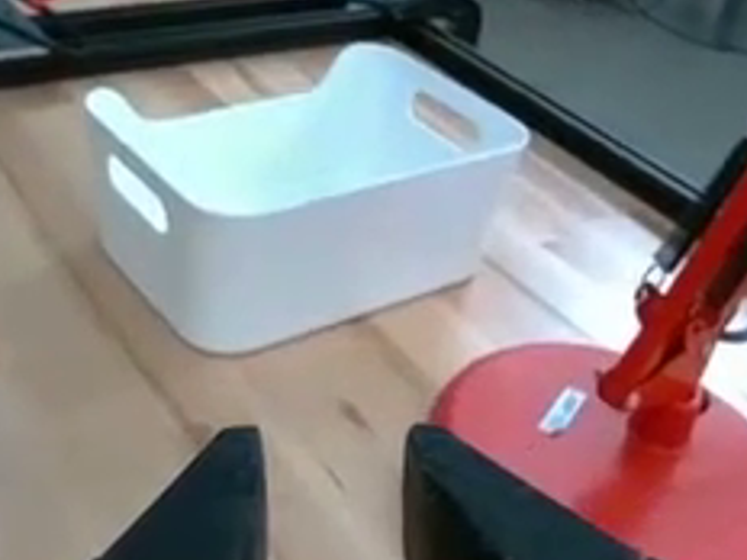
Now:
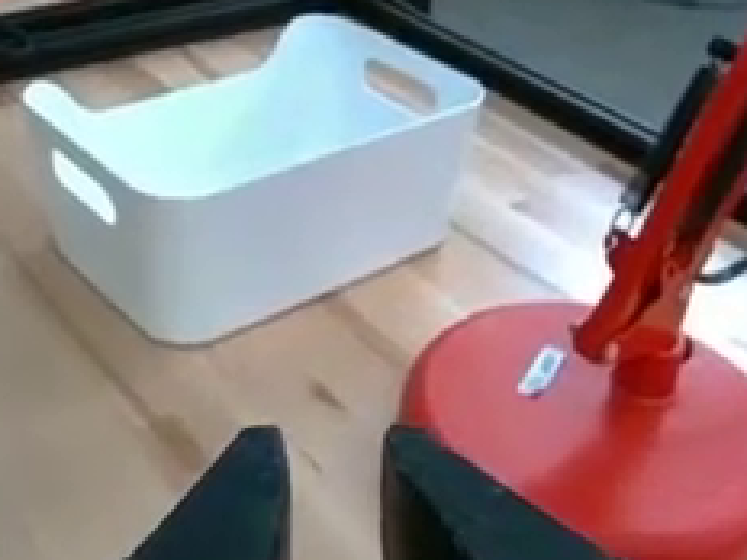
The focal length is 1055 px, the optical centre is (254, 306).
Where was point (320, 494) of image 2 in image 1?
[342, 511]
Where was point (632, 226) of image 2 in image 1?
[663, 283]
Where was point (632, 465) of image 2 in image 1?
[643, 508]
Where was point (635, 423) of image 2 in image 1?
[649, 469]
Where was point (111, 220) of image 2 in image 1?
[161, 229]
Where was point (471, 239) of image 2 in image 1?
[502, 275]
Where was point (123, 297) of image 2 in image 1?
[165, 303]
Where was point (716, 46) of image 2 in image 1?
out of view
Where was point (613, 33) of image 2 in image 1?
[650, 71]
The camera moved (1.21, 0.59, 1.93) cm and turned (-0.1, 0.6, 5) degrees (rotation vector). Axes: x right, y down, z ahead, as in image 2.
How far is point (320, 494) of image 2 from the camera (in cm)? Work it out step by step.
Same point in image 1: (342, 511)
Lens distortion: small
Without the rotation = (342, 511) rotated by (0.1, -0.6, -5) degrees = (348, 501)
Parallax in x = 348 − 320 = 28 px
Pixels from centre = 348 − 254 = 94 px
Depth = (focal length × move right − pixels from centre × move ahead) ÷ parallax = (1055 × 1.21 − 94 × 1.93) ÷ 28 = (1276.55 − 181.42) ÷ 28 = 1095.13 ÷ 28 = 39.1 cm
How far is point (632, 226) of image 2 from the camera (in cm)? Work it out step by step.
Same point in image 1: (663, 283)
Lens distortion: small
Without the rotation = (663, 283) rotated by (0.1, -0.6, -5) degrees = (647, 246)
Parallax in y = 246 − 226 = 20 px
Pixels from centre = 246 − 306 = -60 px
Depth = (focal length × move down − pixels from centre × move ahead) ÷ parallax = (1055 × 0.59 − (-60) × 1.93) ÷ 20 = (622.45 − (-115.8)) ÷ 20 = 738.25 ÷ 20 = 36.9 cm
